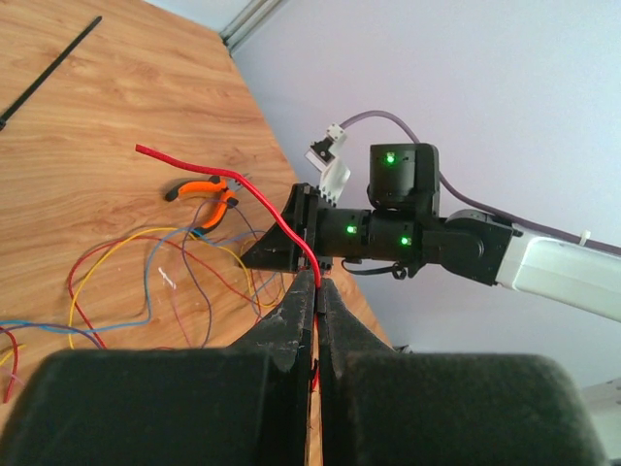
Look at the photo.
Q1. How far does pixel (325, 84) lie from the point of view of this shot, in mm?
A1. Roughly 735 mm.

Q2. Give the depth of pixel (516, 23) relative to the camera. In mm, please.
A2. Roughly 590 mm.

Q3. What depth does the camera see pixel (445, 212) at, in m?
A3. Roughly 0.693 m.

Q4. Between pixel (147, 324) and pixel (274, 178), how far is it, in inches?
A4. Roughly 14.3 in.

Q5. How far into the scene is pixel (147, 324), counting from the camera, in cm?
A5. Roughly 33.6 cm.

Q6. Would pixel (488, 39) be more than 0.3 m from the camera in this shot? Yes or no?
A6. Yes.

